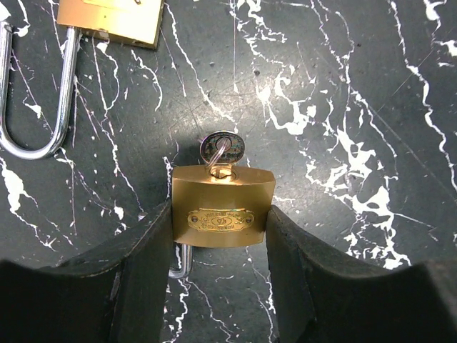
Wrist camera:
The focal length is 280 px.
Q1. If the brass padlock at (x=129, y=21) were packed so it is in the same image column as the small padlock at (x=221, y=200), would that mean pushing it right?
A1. yes

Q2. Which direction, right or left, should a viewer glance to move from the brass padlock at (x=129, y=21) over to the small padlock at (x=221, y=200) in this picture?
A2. right

